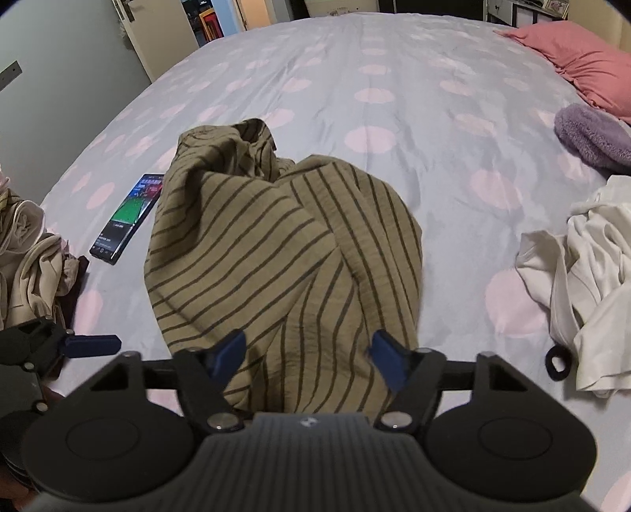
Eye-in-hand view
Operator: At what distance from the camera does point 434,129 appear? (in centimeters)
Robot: 37.5 centimeters
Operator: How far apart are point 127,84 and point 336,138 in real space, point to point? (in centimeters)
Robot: 195.1 centimeters
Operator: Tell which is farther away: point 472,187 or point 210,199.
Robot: Point 472,187
